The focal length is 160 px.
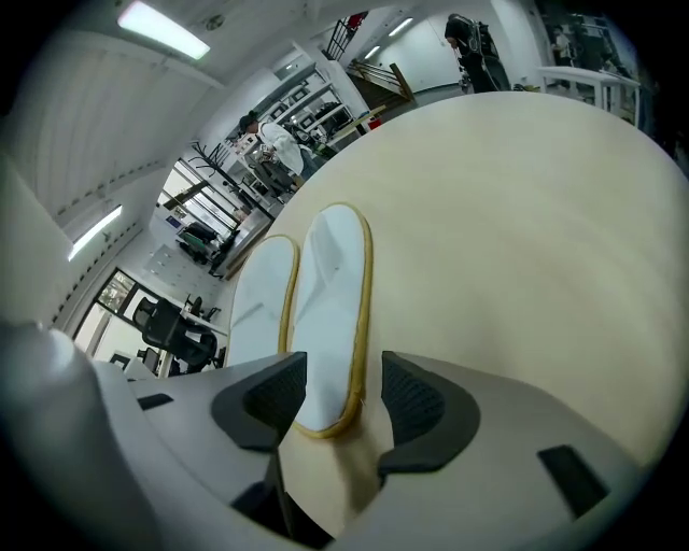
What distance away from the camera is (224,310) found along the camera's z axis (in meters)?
2.832

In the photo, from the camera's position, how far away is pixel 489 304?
0.286ft

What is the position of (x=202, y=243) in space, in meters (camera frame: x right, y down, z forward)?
(-3.962, -0.855, 3.889)

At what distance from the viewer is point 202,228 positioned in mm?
4056

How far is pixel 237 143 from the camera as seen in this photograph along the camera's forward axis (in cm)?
203.6

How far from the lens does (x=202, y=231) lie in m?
4.030

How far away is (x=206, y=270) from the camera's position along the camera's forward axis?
3.817 m

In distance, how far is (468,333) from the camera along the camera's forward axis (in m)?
0.088

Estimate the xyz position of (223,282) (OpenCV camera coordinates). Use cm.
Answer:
(-317.0, 25.5, 391.2)

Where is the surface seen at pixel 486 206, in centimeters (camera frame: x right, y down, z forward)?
(14.3, -6.6, 12.1)

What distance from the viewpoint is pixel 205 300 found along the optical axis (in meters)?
3.195

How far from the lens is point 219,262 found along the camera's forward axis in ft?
13.960
